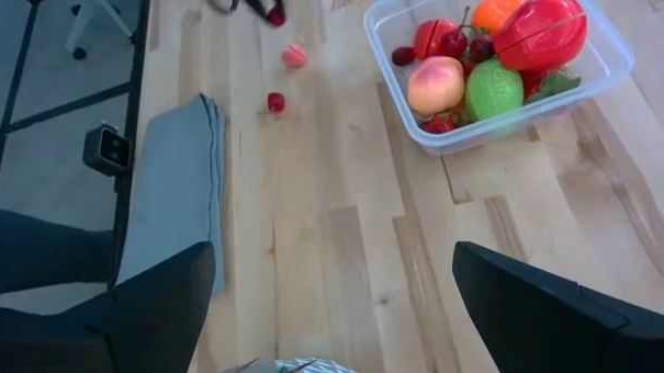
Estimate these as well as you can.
<question>After a top-bottom mirror of this image, would the produce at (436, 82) sit in the left or right half?</question>
<answer>right</answer>
<question>If the robot visits the red fruit at (404, 54) first and then the red toy apple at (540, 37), which way does it travel between them, right or left?</question>
<answer>right</answer>
<question>Leave the leftmost of the two items and take the other. Which one gets taken, the red toy apple or the red fruit at (404, 54)?</question>
<answer>the red toy apple</answer>
<question>If the camera image were accidentally flipped horizontally twice, which side of the gripper would the produce be on, right or left?</question>
<answer>right</answer>
